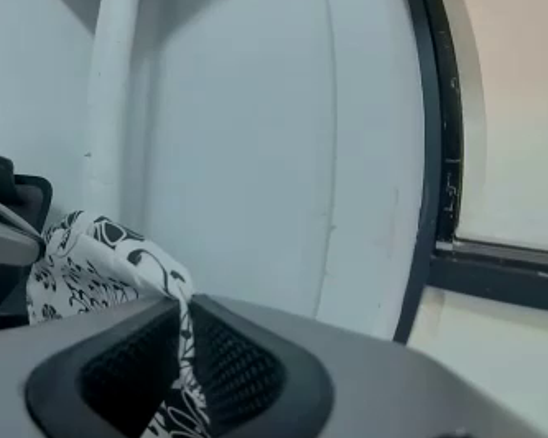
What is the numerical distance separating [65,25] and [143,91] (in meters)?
0.56

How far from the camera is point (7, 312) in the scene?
309mm

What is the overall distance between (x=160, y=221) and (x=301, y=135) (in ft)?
1.83

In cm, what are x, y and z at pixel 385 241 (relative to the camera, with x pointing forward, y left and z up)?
(35.2, -15.1, -3.2)

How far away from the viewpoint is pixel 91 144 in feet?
1.78

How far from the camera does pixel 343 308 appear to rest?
39.6 cm

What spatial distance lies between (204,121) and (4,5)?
1091 mm

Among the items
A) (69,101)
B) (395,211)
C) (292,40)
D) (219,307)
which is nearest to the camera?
(219,307)

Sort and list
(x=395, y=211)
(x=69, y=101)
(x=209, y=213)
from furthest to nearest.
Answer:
(x=69, y=101) → (x=209, y=213) → (x=395, y=211)

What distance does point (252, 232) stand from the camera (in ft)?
1.72

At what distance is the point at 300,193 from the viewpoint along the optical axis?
450mm

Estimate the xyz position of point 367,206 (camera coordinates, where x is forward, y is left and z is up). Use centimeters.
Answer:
(36.2, -13.0, 1.5)

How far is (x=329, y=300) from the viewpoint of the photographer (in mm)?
408

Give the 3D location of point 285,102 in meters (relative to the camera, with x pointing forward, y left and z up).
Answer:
(0.446, -0.030, 0.212)

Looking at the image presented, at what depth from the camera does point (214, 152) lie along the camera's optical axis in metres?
0.58

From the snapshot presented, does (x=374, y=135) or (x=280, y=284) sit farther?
(x=280, y=284)

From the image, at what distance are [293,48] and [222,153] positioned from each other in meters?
0.28

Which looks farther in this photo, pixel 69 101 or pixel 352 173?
pixel 69 101

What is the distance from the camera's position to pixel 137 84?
0.75 m

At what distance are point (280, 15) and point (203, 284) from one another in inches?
25.76

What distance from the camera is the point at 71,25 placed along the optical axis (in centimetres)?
64.6

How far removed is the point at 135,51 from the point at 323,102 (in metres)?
0.81

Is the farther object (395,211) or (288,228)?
(288,228)
